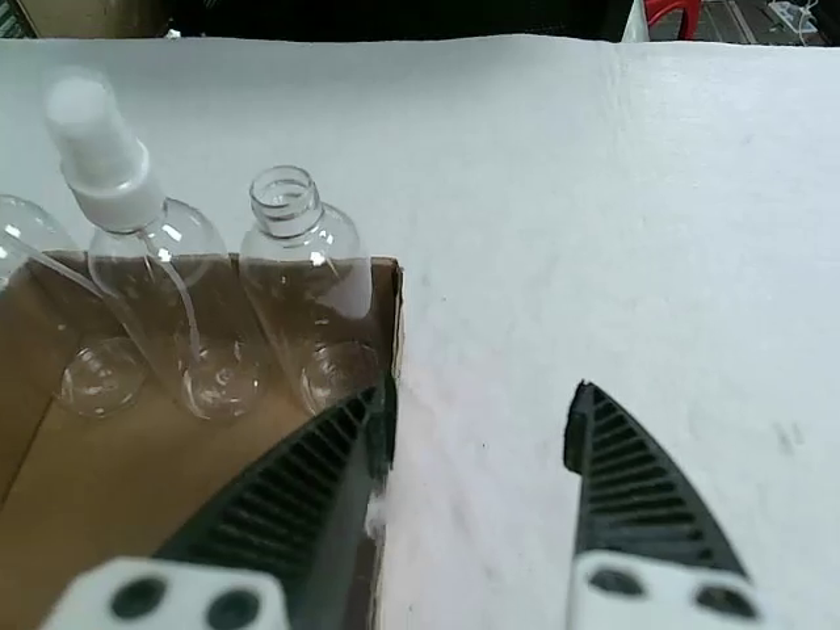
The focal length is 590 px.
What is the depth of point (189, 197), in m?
0.339
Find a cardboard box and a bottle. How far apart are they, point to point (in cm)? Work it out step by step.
Cardboard box: at (95, 491), depth ~ 23.8 cm
Bottle: at (305, 261), depth ~ 18.3 cm
Difference in the image plane ~ 12.8 cm
Depth difference = 23.8 - 18.3 = 5.5 cm
Distance = sqrt(difference in the image plane**2 + depth difference**2) = sqrt(12.8**2 + 5.5**2) = 13.9 cm
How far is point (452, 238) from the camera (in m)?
0.311
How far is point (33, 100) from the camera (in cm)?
40.4
